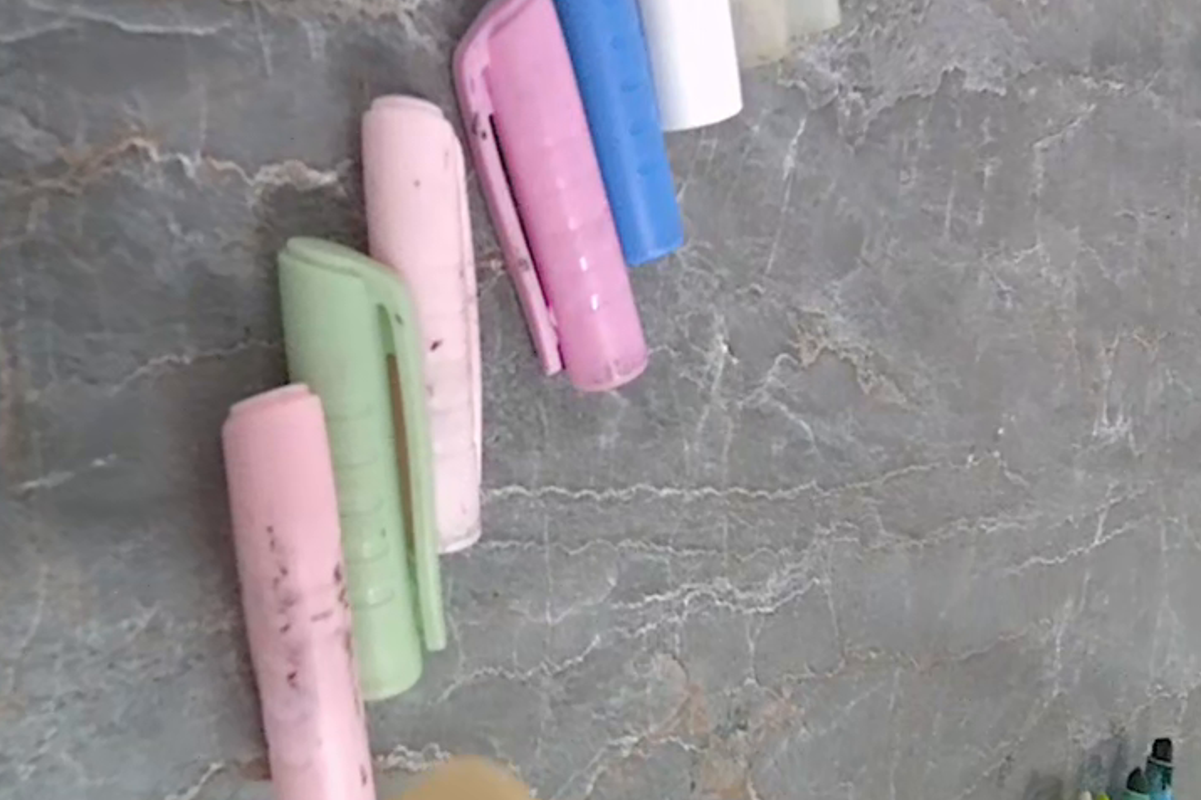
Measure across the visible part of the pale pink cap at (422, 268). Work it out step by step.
Actual size ≈ 5.8 cm
Edge pixels: (407, 96), (447, 551)
Size in the image = sqrt((447 - 407)^2 + (551 - 96)^2) = 457 px
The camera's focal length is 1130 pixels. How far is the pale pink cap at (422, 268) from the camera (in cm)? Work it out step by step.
Distance from the camera = focal length * actual size / size in the image = 1130 * 5.8 / 457 = 14.3 cm
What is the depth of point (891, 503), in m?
0.254
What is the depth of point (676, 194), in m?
0.196
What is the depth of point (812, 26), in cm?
19.5
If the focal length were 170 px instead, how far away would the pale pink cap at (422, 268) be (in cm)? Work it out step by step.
Distance from the camera = focal length * actual size / size in the image = 170 * 5.8 / 457 = 2.2 cm
